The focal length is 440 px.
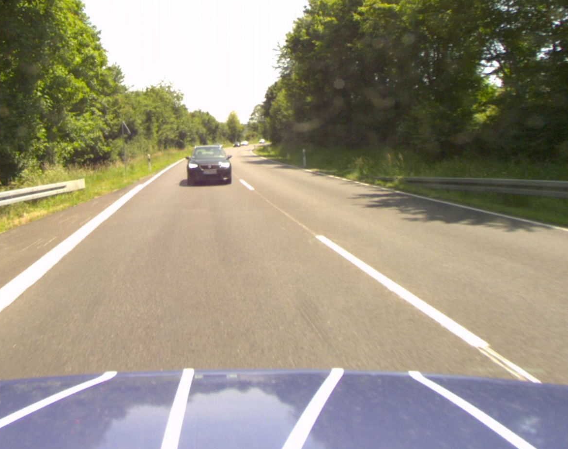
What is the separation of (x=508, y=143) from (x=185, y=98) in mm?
62443

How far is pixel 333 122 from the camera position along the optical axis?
3767cm

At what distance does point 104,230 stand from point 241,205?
14.9 ft

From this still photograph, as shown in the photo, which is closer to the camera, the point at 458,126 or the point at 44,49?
the point at 44,49

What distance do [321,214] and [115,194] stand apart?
819 centimetres

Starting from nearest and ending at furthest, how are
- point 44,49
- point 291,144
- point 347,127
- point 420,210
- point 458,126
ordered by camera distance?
point 420,210, point 44,49, point 458,126, point 347,127, point 291,144

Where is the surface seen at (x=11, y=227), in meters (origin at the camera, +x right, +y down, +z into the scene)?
(-6.21, 0.15, 9.17)

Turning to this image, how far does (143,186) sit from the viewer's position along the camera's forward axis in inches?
693

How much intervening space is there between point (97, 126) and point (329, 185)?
17181mm

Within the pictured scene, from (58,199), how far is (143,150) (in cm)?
3141

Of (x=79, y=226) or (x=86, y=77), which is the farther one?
(x=86, y=77)

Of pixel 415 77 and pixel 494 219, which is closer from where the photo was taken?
pixel 494 219

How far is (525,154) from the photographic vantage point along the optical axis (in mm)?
16355

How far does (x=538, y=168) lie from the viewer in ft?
52.0

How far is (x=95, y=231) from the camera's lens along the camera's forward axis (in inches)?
339

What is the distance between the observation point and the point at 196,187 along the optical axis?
18.3 meters

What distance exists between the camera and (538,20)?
48.0 ft

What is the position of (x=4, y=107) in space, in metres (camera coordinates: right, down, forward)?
(-8.99, -3.63, 12.37)

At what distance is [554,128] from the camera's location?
14492mm

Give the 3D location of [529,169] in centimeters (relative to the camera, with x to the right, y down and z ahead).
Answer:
(673, -168, 1420)

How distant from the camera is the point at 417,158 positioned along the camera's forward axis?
2239 centimetres

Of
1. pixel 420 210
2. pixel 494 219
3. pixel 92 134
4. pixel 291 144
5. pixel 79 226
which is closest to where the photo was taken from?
pixel 79 226

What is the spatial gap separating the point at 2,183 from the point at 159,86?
64.8 metres
